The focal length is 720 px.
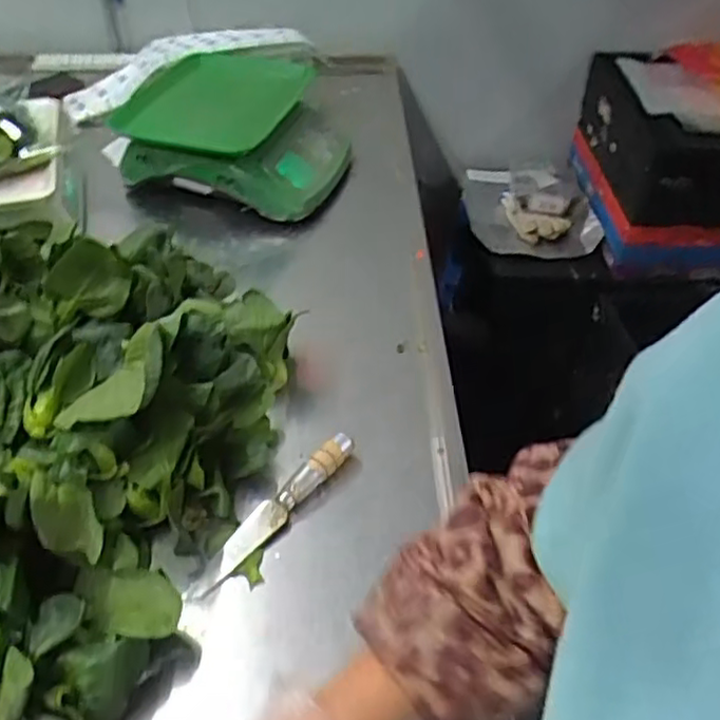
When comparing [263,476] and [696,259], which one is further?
[696,259]

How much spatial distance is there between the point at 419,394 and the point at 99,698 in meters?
0.400

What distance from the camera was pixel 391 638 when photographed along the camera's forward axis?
41.1cm

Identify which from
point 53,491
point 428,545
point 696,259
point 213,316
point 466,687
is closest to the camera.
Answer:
point 466,687

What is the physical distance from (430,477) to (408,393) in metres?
0.090

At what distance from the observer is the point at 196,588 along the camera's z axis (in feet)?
1.958

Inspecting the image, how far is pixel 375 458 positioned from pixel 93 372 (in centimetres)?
27.2

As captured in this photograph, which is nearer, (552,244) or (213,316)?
(213,316)

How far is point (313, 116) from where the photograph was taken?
1116mm

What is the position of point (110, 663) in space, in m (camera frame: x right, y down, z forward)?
(-0.171, 0.208, 0.497)

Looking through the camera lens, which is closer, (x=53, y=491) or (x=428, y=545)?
(x=428, y=545)

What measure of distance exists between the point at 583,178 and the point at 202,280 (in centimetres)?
83.0

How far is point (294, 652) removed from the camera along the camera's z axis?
57.3 cm

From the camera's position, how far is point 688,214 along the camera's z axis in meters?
1.247

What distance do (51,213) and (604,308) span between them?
2.966 feet

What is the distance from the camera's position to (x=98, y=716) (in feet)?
1.605

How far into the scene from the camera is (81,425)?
54.5 centimetres

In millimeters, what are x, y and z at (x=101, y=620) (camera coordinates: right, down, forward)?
(-189, 191, 530)

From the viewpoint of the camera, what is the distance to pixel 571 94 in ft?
4.516

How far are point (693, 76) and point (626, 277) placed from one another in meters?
0.347

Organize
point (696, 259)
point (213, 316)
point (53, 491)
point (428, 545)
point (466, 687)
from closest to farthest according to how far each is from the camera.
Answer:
point (466, 687)
point (428, 545)
point (53, 491)
point (213, 316)
point (696, 259)

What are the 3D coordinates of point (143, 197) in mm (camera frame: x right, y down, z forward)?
(-307, -229, 1023)

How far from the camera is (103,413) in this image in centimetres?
54.3
